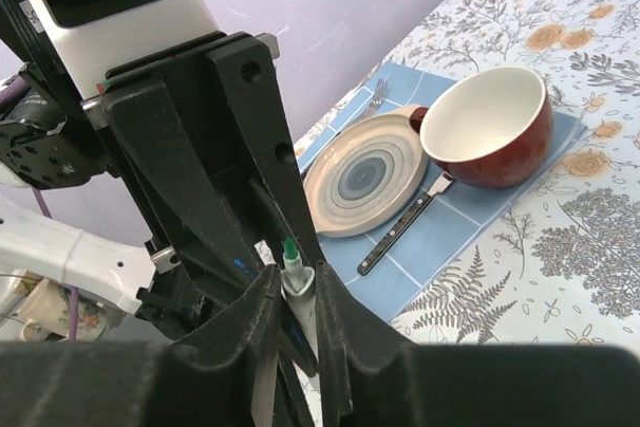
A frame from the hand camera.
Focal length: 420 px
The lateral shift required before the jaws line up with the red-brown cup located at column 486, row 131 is 0.186 m to the right.
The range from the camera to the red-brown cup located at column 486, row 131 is 0.418 m.
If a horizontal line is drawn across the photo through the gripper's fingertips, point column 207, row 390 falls below it.
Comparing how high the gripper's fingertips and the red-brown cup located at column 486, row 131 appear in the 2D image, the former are lower.
